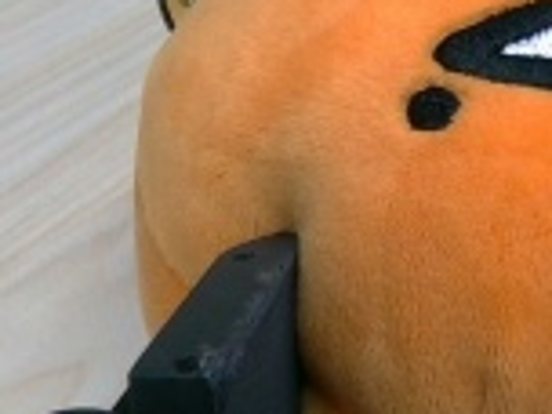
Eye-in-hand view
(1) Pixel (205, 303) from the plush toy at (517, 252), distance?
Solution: 1.2in
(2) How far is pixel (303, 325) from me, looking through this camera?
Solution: 3.3in
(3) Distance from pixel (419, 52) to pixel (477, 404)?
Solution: 1.5in
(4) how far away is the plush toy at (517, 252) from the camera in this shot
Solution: 2.9in
